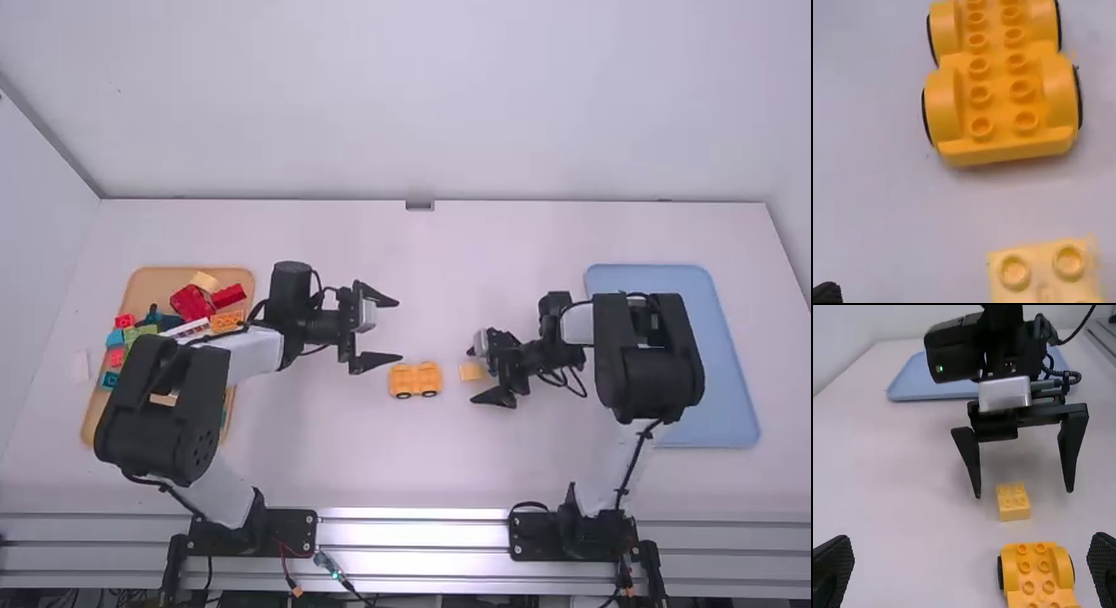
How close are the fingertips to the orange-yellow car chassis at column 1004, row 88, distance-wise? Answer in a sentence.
The fingertips are 0.080 meters from the orange-yellow car chassis at column 1004, row 88.

